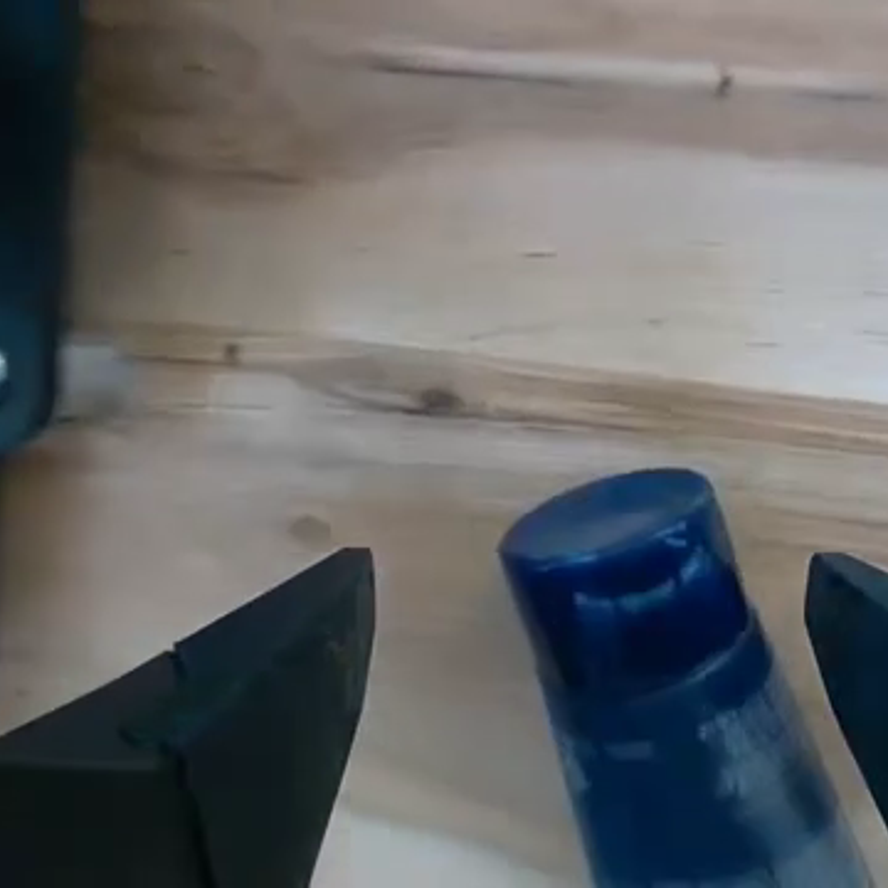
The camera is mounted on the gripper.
Sweeping your gaze down the frame from its upper edge, which would you notice first, the dark blue cap located at (620,568) or the small bottle located at (691,765)? Answer: The dark blue cap.
If the gripper ignored the item closer to the image's bottom edge, which of the small bottle located at (691,765) or the dark blue cap located at (620,568) would it pick? Answer: The dark blue cap.
